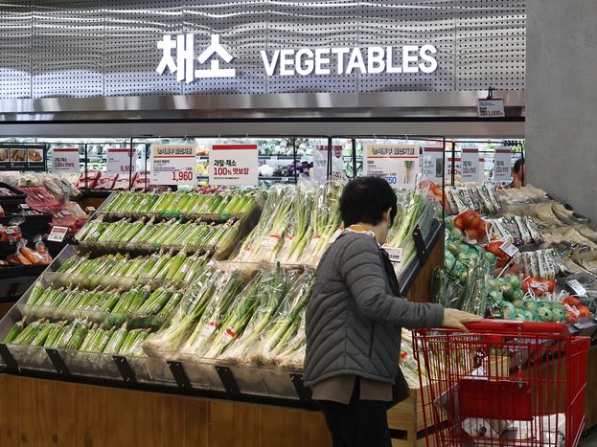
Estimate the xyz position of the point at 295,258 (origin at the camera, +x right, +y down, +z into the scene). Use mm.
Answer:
(-14, 173, 4512)

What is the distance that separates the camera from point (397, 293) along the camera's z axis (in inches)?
127

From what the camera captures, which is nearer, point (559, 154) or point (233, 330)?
point (233, 330)

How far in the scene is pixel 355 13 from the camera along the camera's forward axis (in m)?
10.4

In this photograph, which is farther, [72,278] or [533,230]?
[533,230]

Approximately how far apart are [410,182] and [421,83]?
5.26m

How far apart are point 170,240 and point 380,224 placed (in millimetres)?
1994

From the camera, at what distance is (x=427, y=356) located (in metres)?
2.89

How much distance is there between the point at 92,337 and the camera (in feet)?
14.8

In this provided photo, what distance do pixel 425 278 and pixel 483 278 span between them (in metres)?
0.41

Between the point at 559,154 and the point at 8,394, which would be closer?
the point at 8,394

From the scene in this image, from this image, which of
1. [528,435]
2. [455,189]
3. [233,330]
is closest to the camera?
[528,435]

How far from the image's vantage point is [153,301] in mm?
4565

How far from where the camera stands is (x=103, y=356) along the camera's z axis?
14.3ft

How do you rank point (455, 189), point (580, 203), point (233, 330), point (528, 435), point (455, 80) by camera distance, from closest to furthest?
point (528, 435)
point (233, 330)
point (455, 189)
point (580, 203)
point (455, 80)

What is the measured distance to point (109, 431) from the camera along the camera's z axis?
4.40 metres

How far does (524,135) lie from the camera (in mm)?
9049

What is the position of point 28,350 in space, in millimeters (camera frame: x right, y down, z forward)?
(-1346, 635, 4603)

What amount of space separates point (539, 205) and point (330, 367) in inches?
186

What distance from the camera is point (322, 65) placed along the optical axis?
10471 millimetres

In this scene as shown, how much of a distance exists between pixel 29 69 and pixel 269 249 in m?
8.67

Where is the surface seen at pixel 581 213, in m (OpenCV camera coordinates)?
(2.36, -0.08, 7.76)

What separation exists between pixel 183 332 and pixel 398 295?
4.58 ft
